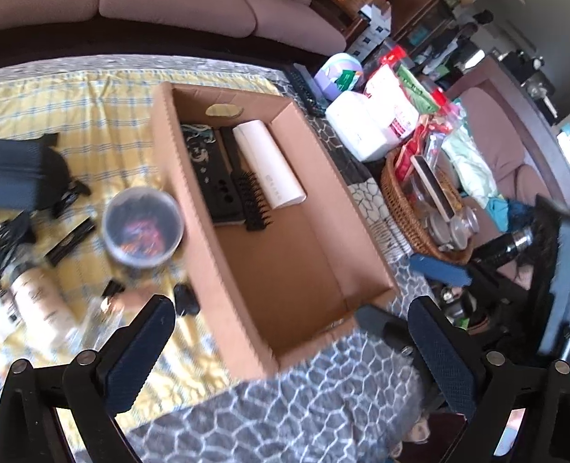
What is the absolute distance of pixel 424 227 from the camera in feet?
1.817

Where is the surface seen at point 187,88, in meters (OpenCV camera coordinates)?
(-0.129, -0.184, 0.316)

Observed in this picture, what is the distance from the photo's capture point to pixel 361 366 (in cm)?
37.3

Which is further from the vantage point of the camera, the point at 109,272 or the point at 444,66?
the point at 444,66

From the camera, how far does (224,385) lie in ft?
0.875

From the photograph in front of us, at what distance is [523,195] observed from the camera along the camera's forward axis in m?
1.204

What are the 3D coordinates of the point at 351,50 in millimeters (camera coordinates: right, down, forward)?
(484, -1311, 1696)

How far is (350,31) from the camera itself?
121.6cm

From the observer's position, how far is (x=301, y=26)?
1038mm

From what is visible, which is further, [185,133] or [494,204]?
[494,204]

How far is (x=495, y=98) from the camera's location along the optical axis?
4.437ft

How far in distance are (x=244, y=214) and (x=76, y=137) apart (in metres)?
0.264

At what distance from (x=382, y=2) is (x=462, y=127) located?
114.2 cm

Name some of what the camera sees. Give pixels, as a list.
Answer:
- dark zip pouch (7, 176)
- clear lidded tub (143, 226)
- beige bottle (38, 294)

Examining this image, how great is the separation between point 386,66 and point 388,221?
0.398m

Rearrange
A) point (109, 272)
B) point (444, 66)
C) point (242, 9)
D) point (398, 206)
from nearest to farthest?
1. point (109, 272)
2. point (398, 206)
3. point (242, 9)
4. point (444, 66)

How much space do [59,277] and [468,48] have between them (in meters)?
3.909

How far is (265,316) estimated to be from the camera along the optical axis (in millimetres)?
335
